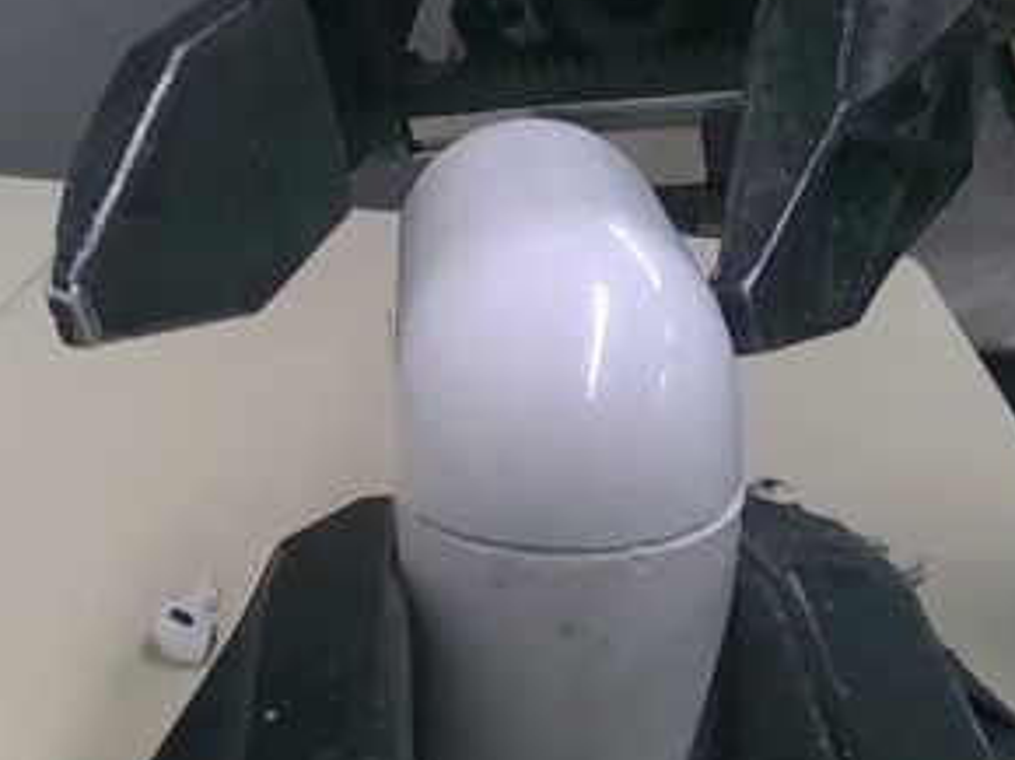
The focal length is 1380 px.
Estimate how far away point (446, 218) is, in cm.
8.5
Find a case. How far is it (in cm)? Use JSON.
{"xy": [568, 509], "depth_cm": 7.3}
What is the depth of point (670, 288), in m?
0.078
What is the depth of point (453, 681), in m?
0.078
